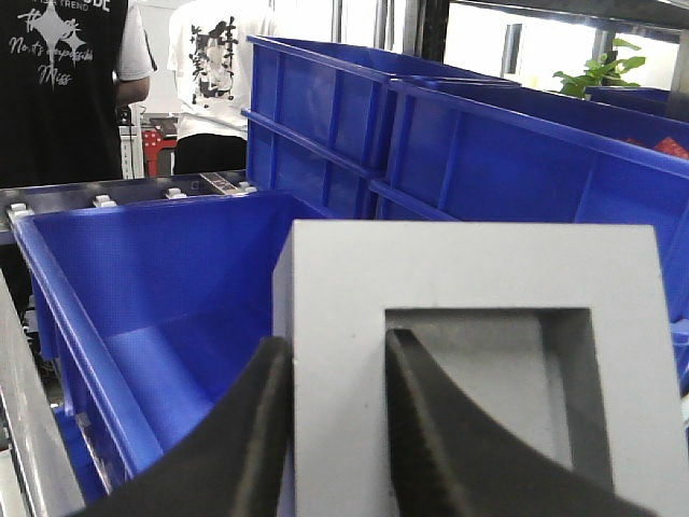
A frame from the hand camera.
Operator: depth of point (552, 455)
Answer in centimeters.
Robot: Somewhere near 13.2 cm.
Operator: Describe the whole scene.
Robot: A light gray, open-fronted container stands close to the camera, with blurry dark gripper fingers in front of it. Behind it are several blue plastic bins, some of them stacked on the right. Two people in printed T-shirts are in the background, and some green leaves show at the upper right.
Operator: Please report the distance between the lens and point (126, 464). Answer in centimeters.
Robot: I'd say 30.8 cm.
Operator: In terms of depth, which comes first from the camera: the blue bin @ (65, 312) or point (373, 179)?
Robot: the blue bin @ (65, 312)
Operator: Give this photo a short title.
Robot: Plastic containers in a workspace
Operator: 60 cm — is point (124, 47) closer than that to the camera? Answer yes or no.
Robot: No
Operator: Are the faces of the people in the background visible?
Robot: No, their faces are out of the frame.
